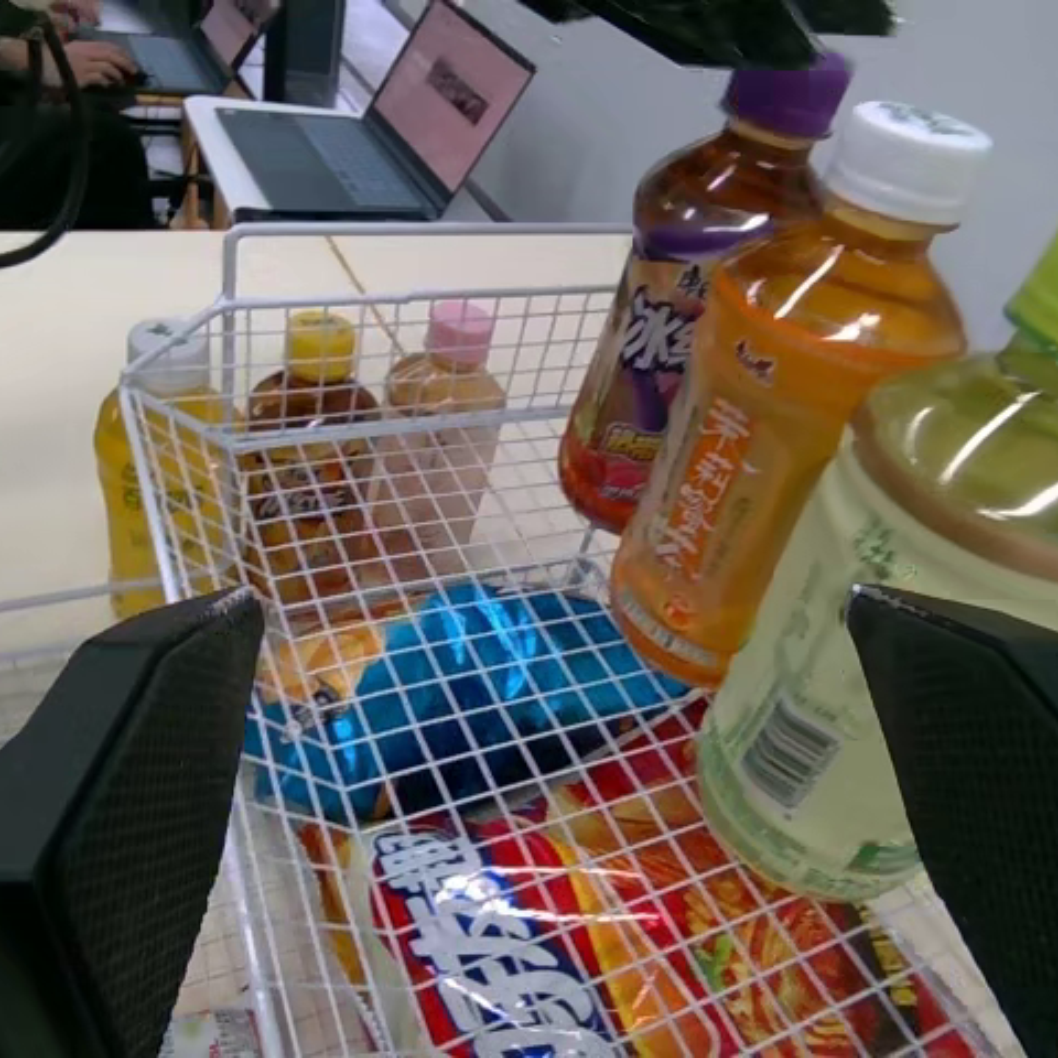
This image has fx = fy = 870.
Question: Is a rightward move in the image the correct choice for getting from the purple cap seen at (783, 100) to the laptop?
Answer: No

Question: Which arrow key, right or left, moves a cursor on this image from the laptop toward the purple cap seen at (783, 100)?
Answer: Right

